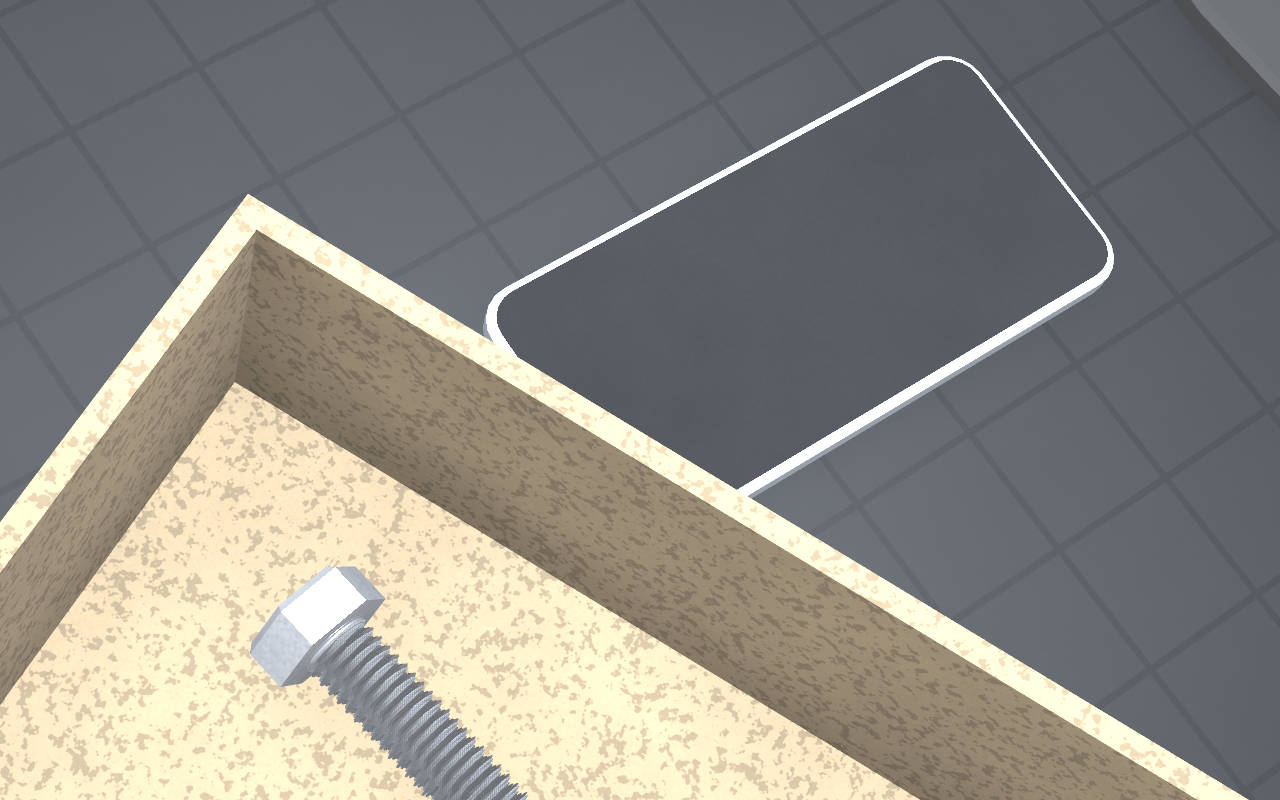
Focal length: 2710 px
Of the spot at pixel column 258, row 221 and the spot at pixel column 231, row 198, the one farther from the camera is the spot at pixel column 231, row 198.
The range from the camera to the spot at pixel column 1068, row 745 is 51.8 cm.
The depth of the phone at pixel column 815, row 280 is 61.5 cm.
